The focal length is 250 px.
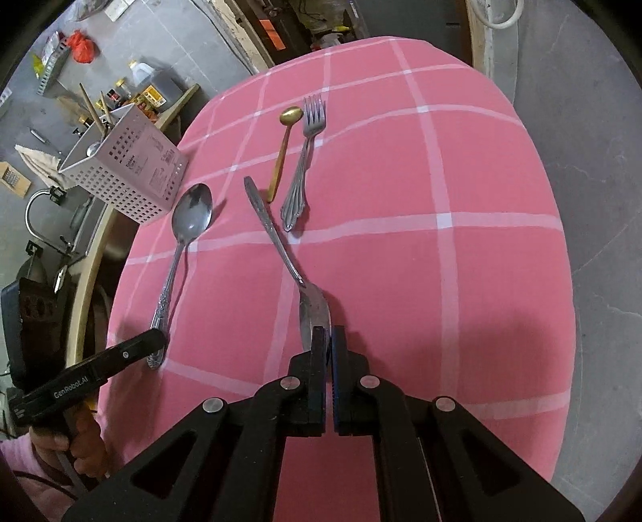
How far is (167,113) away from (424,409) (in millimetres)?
882

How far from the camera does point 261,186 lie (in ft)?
0.698

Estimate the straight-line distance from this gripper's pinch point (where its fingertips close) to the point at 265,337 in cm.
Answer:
4.2

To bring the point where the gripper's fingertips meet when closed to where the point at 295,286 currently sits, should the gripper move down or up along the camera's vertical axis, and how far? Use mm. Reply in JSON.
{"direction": "up", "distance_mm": 27}

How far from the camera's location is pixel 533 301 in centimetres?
9.8

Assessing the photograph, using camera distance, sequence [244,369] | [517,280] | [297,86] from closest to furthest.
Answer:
[517,280] → [244,369] → [297,86]

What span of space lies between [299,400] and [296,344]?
0.216 feet

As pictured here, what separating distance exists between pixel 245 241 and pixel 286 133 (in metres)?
0.137

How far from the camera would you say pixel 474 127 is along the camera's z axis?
139mm

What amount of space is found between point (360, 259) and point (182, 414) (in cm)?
17.8

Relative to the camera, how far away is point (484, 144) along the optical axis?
0.133 m

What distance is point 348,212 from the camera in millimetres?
160

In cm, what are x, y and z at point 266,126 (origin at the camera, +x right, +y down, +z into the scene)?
(-6.8, -17.6, 25.9)

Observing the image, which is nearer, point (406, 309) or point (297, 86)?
point (406, 309)

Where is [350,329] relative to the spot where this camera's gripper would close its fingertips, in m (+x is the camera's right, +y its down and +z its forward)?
(0.014, -0.005, 0.003)

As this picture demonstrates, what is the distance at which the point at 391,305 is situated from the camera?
129mm

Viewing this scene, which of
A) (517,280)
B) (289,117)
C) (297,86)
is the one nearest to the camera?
(517,280)

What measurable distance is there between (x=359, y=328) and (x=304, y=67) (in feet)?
1.196

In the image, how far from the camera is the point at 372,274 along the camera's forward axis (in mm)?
139

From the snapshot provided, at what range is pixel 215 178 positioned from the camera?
25.4cm

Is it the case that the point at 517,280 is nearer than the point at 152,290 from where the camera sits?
Yes

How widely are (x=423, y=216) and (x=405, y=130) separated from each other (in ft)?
0.259

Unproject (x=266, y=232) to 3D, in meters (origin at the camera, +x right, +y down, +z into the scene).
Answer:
(-0.042, -0.029, 0.180)

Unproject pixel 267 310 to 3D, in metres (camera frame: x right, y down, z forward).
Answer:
(-0.036, 0.026, 0.156)

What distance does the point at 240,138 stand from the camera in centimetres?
27.1

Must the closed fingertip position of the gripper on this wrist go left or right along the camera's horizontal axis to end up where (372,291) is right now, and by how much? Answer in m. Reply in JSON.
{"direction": "right", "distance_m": 0.027}

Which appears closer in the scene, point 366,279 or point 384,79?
point 366,279
